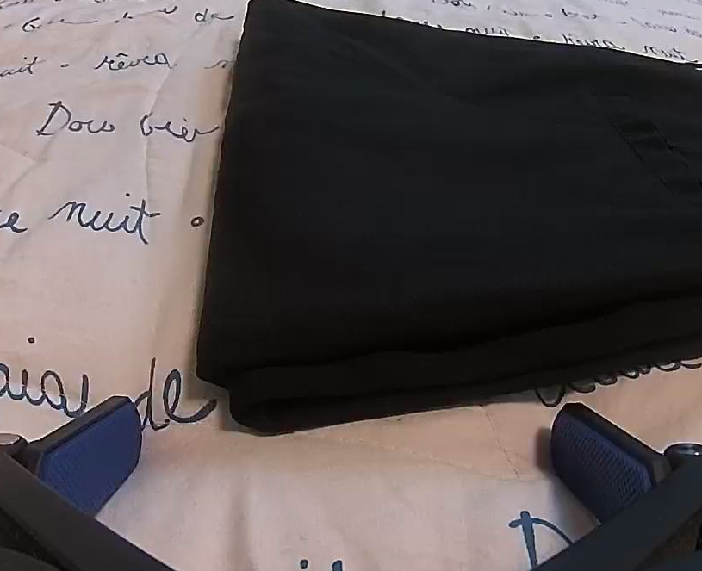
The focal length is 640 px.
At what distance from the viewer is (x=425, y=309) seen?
5.98 inches

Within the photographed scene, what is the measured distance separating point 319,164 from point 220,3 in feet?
0.787

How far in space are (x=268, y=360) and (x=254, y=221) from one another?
0.044m

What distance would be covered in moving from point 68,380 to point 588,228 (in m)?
0.147

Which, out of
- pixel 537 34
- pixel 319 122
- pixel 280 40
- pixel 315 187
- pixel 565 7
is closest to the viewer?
pixel 315 187

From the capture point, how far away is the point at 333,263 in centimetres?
16.0

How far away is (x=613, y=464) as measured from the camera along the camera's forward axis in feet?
0.378

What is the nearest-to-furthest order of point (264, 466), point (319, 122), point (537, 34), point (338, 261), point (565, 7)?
point (264, 466), point (338, 261), point (319, 122), point (537, 34), point (565, 7)

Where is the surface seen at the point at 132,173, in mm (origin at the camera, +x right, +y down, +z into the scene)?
(-78, -40, 219)

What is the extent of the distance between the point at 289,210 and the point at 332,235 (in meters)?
0.016

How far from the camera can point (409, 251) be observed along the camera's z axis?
16.5cm

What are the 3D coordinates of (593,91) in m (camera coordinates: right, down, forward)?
(0.104, -0.083, 0.256)

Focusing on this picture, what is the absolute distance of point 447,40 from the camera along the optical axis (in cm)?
28.6

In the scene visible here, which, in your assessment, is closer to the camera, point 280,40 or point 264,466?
point 264,466

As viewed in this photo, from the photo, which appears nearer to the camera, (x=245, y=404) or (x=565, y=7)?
(x=245, y=404)

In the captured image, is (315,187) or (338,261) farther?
(315,187)

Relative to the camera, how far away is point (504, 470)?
5.48 inches

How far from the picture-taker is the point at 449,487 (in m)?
0.135

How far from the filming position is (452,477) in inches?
5.41

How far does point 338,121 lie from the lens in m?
0.214

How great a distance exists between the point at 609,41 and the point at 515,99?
194mm

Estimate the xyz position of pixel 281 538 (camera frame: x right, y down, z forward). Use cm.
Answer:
(-1.4, 5.1, 12.4)

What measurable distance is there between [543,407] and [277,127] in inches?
4.81
